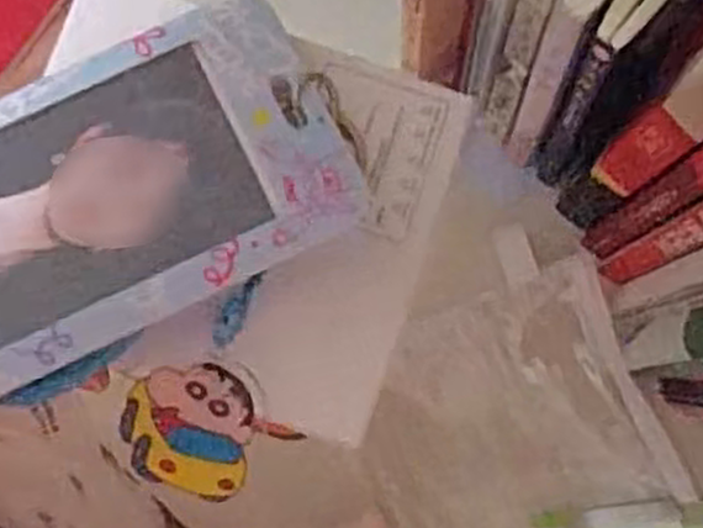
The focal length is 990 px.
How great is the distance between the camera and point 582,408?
2.109 feet

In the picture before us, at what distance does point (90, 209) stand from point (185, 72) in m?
0.04

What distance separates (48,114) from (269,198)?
5.8 cm

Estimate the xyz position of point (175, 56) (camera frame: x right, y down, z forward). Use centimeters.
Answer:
(-4.1, -4.9, 23.8)

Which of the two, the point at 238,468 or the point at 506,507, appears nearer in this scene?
the point at 238,468

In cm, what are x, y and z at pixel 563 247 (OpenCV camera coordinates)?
(14.2, -1.1, 65.7)

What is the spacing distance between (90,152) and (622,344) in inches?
19.08

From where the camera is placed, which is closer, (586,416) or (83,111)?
(83,111)

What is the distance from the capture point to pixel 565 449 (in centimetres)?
63.9

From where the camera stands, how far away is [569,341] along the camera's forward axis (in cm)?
65.1

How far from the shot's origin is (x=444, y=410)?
65.8cm

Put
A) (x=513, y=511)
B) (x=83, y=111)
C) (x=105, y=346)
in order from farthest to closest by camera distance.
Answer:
(x=513, y=511)
(x=83, y=111)
(x=105, y=346)

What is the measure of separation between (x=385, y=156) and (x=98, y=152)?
0.222 ft

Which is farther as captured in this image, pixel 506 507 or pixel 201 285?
pixel 506 507

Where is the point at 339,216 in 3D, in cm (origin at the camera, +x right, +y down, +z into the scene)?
(-0.2, -1.0, 21.7)

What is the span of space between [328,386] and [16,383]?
0.07 m

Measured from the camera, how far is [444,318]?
66.4cm

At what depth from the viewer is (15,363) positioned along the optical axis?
0.21 metres

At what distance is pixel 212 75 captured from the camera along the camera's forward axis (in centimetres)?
23.5

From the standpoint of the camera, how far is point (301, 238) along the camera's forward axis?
0.712 feet

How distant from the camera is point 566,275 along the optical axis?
65.6 cm

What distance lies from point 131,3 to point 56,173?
1.84 inches

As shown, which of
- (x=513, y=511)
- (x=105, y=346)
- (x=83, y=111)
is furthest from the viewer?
(x=513, y=511)
